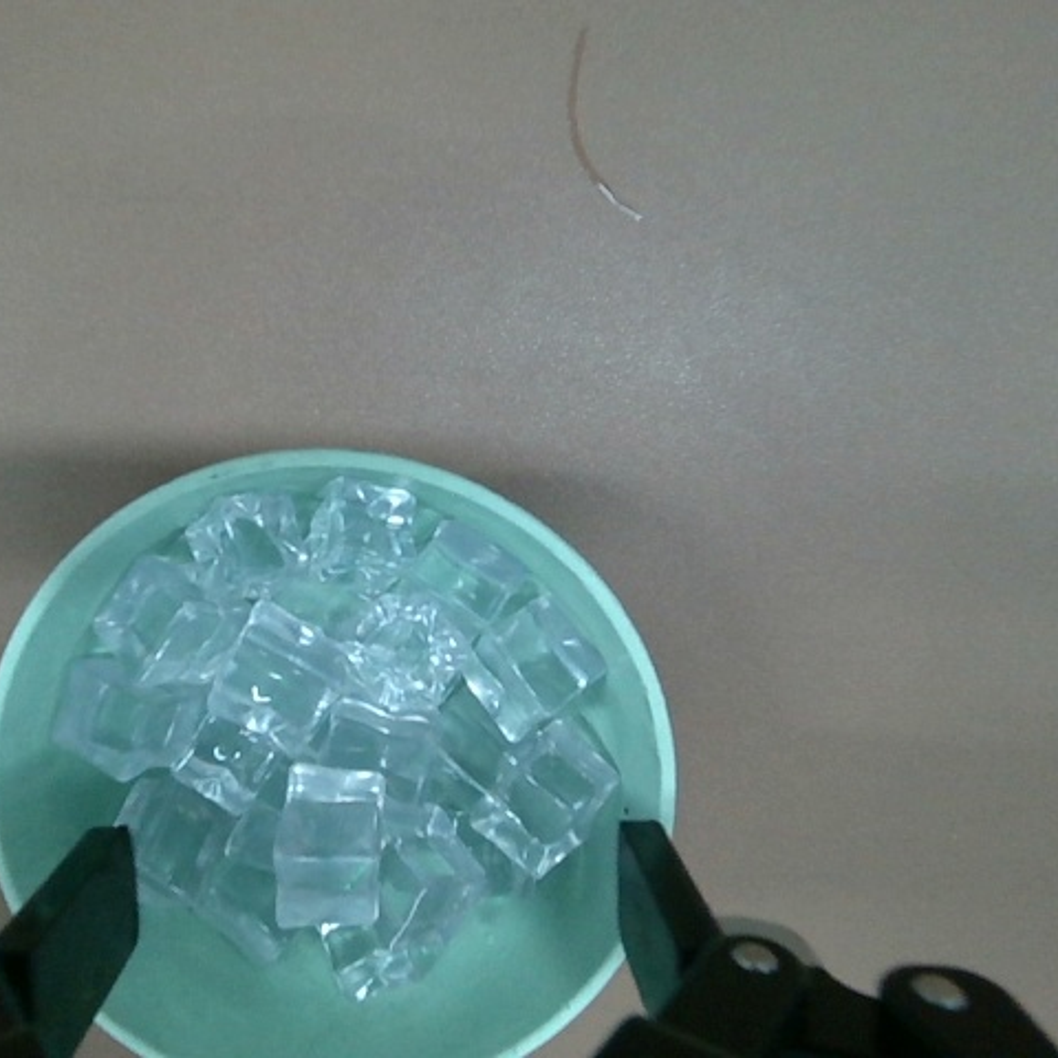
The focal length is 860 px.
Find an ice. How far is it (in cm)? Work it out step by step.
Position in the image: (327, 836)
Edges: (324, 922), (330, 770)
Span in the image = √((330 - 324)² + (922 - 770)²) = 152 px
Real span ≈ 3.5 cm
Distance = focal length × real span / span in the image = 860 × 3.5 / 152 = 19.8 cm
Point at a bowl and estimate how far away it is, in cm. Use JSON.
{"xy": [527, 964], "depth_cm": 17.9}
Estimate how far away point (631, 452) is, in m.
0.21
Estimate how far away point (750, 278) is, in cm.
20.1
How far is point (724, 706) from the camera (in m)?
0.21
